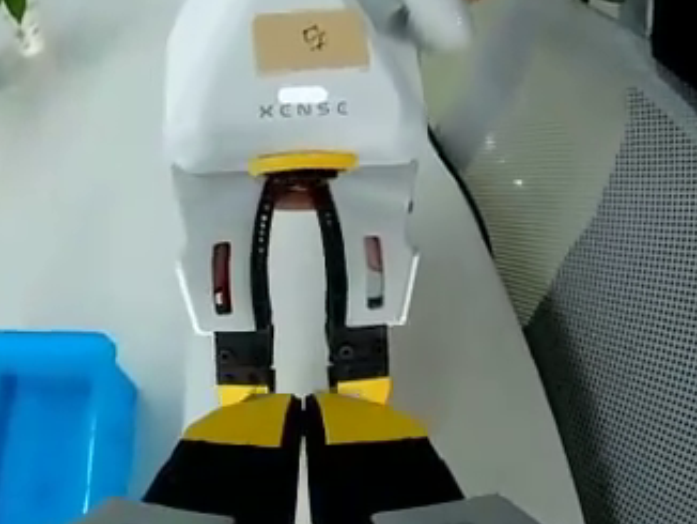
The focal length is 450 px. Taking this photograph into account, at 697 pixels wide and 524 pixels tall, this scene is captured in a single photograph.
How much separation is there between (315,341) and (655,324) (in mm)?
198

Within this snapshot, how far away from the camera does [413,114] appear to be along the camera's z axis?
100 mm

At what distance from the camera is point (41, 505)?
18.5 cm

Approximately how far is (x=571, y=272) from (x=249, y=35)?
0.847 ft

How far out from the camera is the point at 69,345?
20.2 cm

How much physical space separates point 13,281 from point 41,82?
379 mm

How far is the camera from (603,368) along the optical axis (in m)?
0.236

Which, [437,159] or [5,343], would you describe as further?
[437,159]

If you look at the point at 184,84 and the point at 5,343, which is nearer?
the point at 184,84

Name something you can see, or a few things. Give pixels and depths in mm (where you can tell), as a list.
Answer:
- grey mesh chair [695,319]
- blue container [13,443]: 205 mm

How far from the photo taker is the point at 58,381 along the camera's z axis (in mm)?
233

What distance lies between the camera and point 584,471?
226 mm

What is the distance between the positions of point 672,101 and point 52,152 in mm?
535

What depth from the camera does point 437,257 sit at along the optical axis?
30.4 centimetres

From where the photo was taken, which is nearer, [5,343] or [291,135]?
[291,135]

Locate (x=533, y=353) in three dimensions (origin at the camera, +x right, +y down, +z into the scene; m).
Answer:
(0.128, 0.067, 0.291)

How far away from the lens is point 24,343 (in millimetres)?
203

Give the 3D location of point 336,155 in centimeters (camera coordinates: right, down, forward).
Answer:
(-0.3, -2.4, 9.9)
